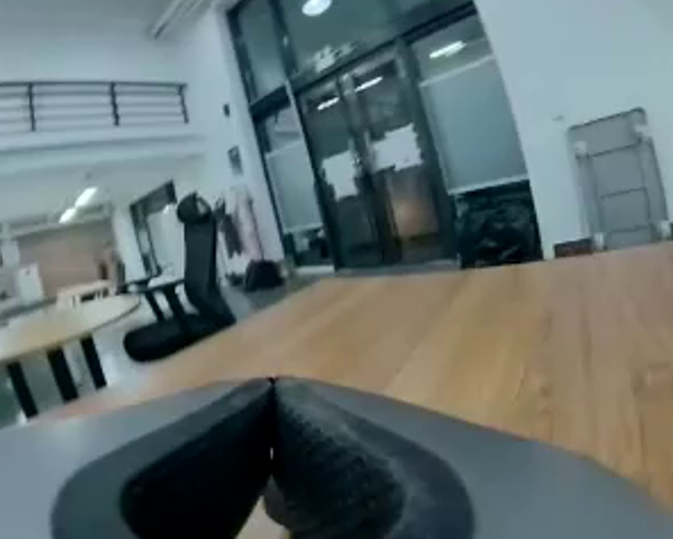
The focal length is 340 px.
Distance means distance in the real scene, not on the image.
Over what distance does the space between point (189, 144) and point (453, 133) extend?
3.618 meters

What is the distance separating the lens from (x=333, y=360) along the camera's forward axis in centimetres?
54.1

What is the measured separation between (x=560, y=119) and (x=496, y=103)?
0.685m

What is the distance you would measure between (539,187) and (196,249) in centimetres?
263.1

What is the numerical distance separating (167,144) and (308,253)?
2561mm

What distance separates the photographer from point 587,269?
0.603 meters

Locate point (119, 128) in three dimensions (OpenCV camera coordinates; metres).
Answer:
(-2.817, -1.799, 3.696)

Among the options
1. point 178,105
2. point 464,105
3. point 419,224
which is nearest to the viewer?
point 464,105

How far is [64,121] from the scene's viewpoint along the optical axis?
3.265 m

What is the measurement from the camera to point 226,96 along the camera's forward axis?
13.636ft

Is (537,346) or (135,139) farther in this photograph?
(135,139)

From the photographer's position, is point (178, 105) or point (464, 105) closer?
point (464, 105)

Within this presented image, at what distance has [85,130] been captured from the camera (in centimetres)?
336.3

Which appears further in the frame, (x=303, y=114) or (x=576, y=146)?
(x=303, y=114)

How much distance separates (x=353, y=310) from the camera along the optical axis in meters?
0.754

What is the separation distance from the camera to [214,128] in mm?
4435

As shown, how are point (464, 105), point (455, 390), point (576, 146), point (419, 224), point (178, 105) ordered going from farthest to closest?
point (178, 105) > point (419, 224) > point (464, 105) > point (576, 146) > point (455, 390)

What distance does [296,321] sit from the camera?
0.766 m

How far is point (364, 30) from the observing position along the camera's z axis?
3260 millimetres

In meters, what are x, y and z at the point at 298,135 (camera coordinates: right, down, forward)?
(-0.454, -1.715, 4.184)

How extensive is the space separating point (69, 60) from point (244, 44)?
2507 millimetres

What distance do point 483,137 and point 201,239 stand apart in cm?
271.6

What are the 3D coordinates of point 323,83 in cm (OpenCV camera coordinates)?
(-9.9, -221.0, 374.7)
